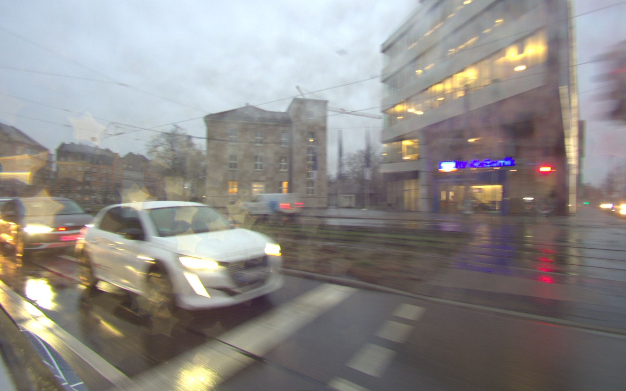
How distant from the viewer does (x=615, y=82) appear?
4.29 metres

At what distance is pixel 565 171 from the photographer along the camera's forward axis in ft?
84.1

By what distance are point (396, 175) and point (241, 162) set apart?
841 inches

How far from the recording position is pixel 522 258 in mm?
7608

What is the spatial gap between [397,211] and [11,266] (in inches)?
1294

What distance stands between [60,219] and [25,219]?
0.88 metres

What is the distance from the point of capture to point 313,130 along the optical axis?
47.3 m

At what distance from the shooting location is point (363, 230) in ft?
51.7

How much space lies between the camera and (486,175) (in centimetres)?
2914

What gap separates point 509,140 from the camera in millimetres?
30952

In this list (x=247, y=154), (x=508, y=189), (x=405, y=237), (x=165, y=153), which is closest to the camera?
(x=405, y=237)

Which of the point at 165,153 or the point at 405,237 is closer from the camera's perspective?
the point at 405,237

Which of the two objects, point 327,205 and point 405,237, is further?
point 327,205

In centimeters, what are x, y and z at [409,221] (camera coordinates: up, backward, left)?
(-175, -2138, -666)

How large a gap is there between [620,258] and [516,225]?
1123cm

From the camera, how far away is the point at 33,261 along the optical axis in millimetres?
8246

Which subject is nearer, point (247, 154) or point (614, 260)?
point (614, 260)

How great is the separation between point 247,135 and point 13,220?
38.4m

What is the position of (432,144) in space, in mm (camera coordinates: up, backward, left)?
(5102, -34455, -13164)

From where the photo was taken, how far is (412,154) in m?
36.7

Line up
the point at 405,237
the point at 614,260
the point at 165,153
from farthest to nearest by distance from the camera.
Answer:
the point at 165,153, the point at 405,237, the point at 614,260

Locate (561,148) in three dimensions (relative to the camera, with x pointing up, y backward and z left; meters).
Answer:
(3.50, -25.45, -19.84)

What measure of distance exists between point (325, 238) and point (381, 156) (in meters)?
63.5
